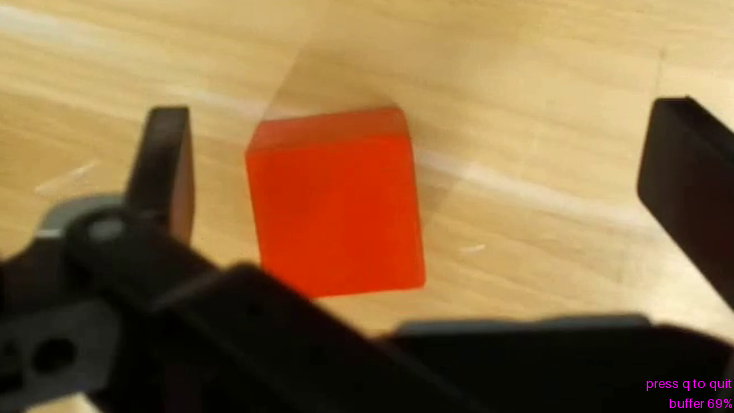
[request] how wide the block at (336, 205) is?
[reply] 39 mm
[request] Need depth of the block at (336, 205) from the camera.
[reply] 195 mm
